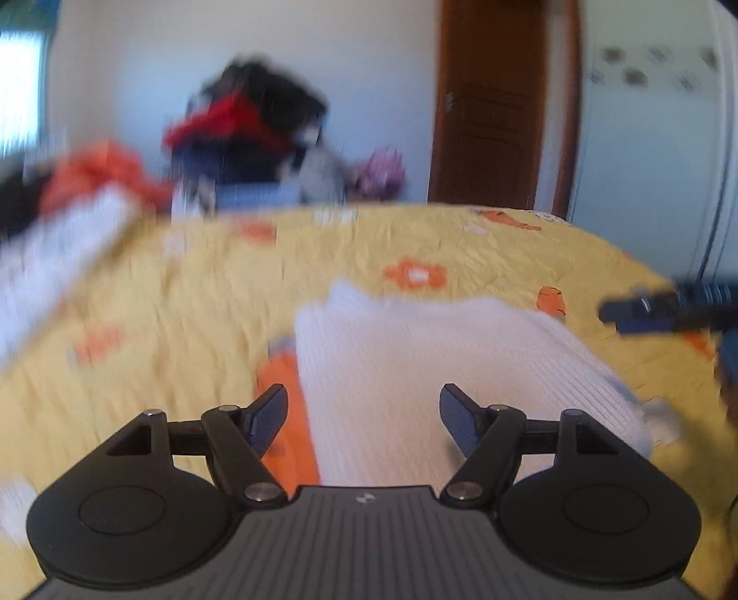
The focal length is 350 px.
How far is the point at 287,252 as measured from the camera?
20.80 inches

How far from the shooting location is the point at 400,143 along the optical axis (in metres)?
2.240

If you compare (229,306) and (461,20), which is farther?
(461,20)

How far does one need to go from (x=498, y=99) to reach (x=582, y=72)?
1155mm

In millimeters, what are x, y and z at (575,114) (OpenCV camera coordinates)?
(944, -859, 1150)

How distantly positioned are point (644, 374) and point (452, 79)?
242.8cm

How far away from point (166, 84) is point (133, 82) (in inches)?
12.47

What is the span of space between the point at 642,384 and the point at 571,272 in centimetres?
27.2

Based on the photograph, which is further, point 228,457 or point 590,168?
point 590,168

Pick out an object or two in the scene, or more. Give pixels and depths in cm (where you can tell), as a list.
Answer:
- yellow bedspread [185,295]: 39.6 cm
- cream ribbed knit sweater [438,360]
- brown door [489,101]: 209.3 cm
- white wardrobe [646,138]

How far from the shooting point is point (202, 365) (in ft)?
0.955

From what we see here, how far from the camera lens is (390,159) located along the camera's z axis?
6.587 feet

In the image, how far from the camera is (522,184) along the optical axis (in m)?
2.430

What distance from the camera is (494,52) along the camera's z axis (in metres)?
1.896

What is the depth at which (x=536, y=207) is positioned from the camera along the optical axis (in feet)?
8.201

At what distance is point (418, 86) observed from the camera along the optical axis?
204.5cm

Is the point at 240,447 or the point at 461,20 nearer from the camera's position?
the point at 240,447

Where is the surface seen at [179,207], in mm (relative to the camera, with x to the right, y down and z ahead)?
(-466, -252, 754)
